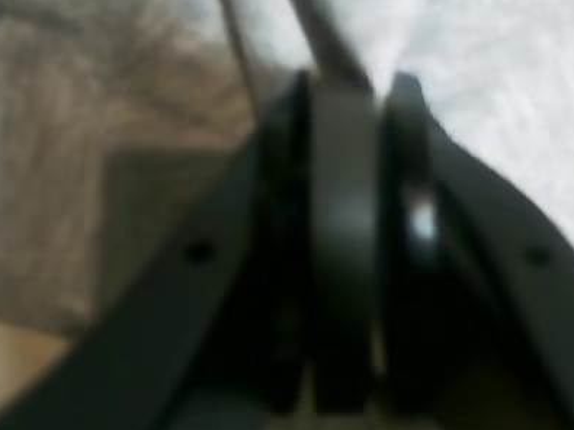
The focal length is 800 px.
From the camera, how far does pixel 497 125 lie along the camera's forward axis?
128 mm

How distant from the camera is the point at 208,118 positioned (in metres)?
0.135

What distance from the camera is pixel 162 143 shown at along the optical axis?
13.7 centimetres

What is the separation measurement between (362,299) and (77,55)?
2.89 inches

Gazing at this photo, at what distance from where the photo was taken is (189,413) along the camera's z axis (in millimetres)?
71

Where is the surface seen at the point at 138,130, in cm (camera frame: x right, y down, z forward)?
(-2.5, -1.4, 13.7)

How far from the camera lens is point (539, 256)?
8.3 cm

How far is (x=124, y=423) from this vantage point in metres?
0.065

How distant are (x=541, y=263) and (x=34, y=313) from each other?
95 mm

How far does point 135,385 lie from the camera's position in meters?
0.069

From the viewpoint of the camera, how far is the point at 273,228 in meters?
0.094

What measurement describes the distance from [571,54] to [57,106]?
0.087m

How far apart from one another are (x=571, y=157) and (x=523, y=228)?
0.048m

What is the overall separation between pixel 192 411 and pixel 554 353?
3.2cm

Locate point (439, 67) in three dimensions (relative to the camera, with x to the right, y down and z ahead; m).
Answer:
(0.025, -0.024, 0.126)

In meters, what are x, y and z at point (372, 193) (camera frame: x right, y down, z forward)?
(0.010, -0.002, 0.091)

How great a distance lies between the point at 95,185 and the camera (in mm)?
139

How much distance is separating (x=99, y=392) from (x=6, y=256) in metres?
0.081
